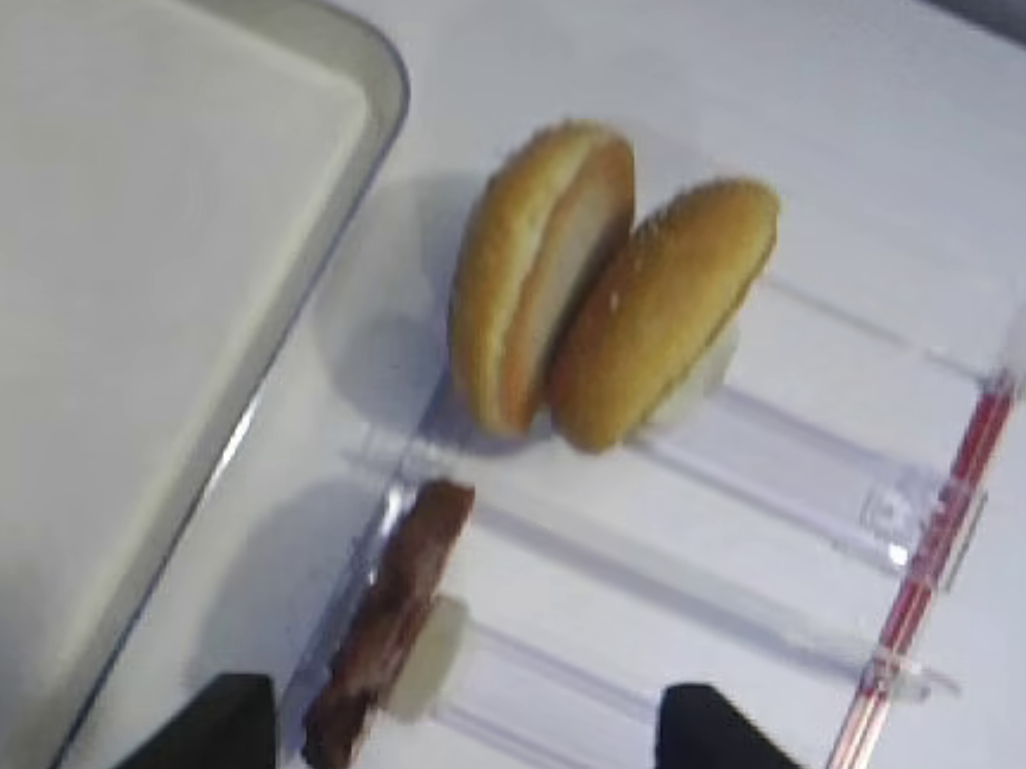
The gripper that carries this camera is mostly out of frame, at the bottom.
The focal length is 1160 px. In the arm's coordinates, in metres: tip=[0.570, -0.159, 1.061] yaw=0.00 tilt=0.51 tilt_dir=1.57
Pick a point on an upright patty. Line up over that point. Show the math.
Upright patty: pixel (393, 620)
Spot straight below the gripper: (474, 683)
Error right in the picture ≈ -0.021 m
Error up in the picture ≈ 0.017 m
Picture right, in the arm's axes = (cos(yaw), sin(yaw)) = (cos(0.00), sin(0.00)) = (1.000, 0.000)
Picture up, in the arm's axes = (-sin(yaw), cos(yaw)) = (0.000, 1.000)
Move = error right × picture right + error up × picture up = -0.021 × (1.000, 0.000) + 0.017 × (0.000, 1.000) = (-0.021, 0.017) m
Target = tip + move = (0.570, -0.159) + (-0.021, 0.017) = (0.549, -0.142) m
Distance to move = √((-0.021)² + 0.017²) = 0.027 m
Lined up to begin with (within 0.02 m)? 0.027 ≥ 0.02, so no
